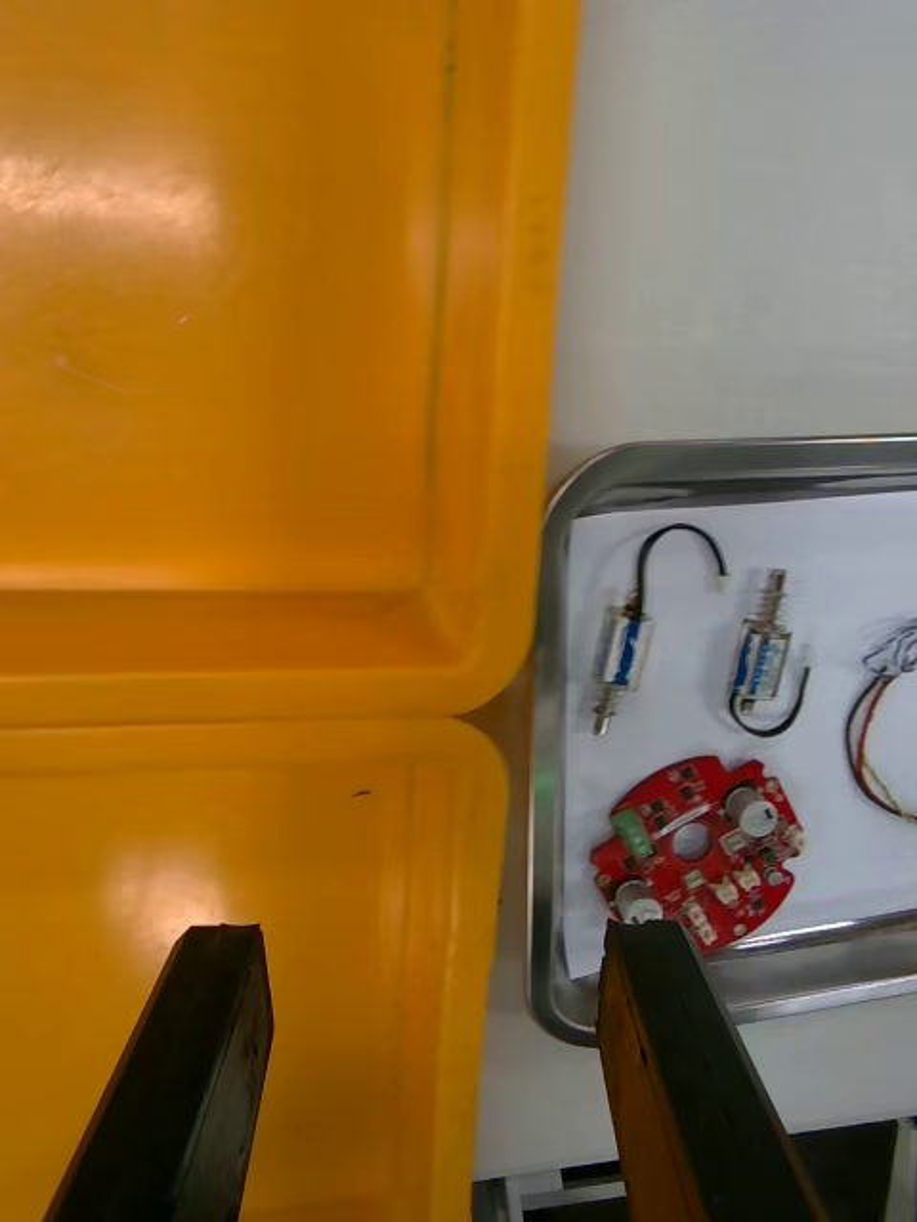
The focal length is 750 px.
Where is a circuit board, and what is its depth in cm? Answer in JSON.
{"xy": [717, 854], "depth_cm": 32.8}
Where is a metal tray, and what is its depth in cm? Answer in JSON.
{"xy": [877, 957], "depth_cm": 34.9}
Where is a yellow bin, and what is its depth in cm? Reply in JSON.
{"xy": [276, 363], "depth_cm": 25.1}
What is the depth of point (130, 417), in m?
0.247
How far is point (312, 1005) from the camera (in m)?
0.323
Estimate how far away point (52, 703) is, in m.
0.204
